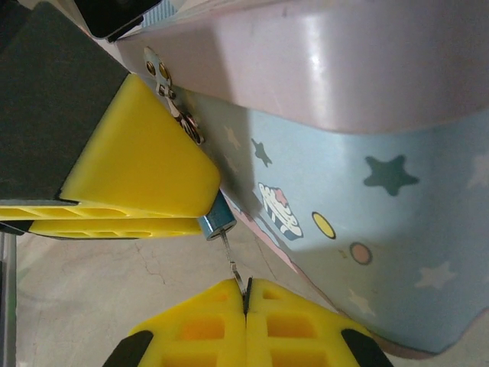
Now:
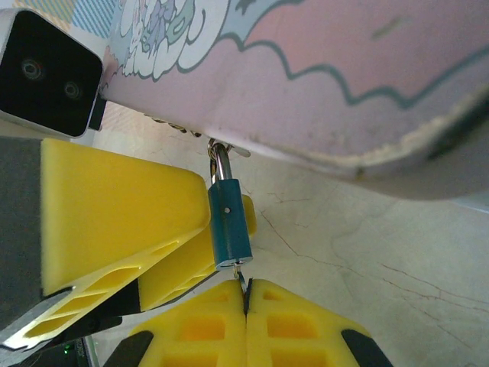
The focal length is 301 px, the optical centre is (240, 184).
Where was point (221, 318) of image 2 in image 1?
on the gripper
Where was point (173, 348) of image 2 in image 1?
on the gripper
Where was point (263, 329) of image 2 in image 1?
on the gripper
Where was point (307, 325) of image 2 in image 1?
on the gripper
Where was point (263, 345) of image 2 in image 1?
on the gripper
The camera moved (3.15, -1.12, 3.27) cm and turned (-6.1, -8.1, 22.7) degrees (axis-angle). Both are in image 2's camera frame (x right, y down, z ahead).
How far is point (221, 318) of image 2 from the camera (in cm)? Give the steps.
Same point in image 1: it moves with the camera, so can't triangulate
Depth by eye ≈ 7.0 cm
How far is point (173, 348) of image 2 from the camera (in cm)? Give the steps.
Same point in image 1: it moves with the camera, so can't triangulate
Depth by eye ≈ 5.8 cm
